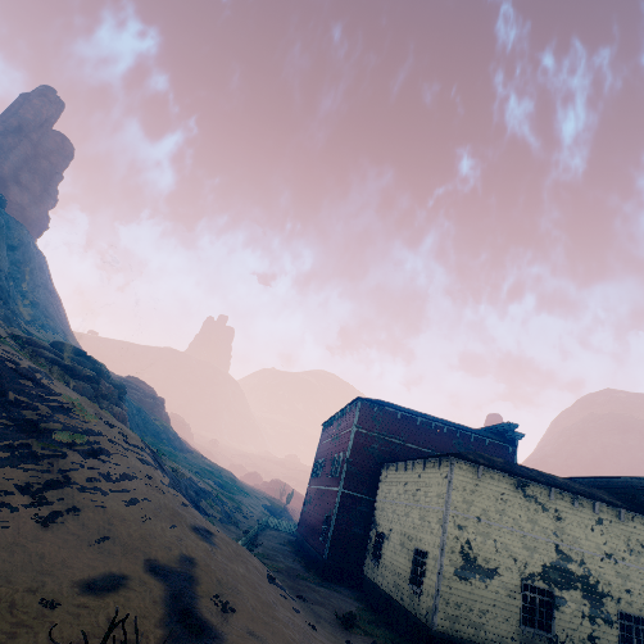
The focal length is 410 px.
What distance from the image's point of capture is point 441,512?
17.4 m

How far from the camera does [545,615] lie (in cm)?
1661

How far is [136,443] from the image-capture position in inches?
855

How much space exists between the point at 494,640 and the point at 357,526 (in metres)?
12.0

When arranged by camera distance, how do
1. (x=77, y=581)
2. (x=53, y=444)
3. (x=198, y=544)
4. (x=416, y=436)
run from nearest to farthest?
1. (x=77, y=581)
2. (x=198, y=544)
3. (x=53, y=444)
4. (x=416, y=436)

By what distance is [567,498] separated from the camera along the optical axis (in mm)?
18142

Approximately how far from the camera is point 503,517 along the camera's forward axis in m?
17.4

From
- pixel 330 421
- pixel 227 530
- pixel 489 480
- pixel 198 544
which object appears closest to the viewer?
pixel 198 544

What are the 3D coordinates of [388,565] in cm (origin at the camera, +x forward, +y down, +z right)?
(2152, 1214, 333)

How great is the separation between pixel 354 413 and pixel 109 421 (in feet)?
52.0

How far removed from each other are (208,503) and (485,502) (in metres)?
27.6

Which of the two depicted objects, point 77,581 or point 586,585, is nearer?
point 77,581

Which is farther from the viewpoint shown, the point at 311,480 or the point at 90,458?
the point at 311,480

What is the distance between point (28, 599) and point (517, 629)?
1619 cm

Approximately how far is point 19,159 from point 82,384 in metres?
69.5

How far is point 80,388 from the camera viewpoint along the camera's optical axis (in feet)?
93.2

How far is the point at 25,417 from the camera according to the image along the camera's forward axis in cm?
1695

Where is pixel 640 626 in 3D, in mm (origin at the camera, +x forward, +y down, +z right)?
(16826, 11773, 12392)

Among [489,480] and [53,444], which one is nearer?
[53,444]

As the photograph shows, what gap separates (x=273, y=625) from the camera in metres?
12.3

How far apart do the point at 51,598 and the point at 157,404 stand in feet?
219

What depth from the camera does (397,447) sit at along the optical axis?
29.2 m

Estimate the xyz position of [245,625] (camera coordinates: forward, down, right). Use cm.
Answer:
(1163, 812, -205)
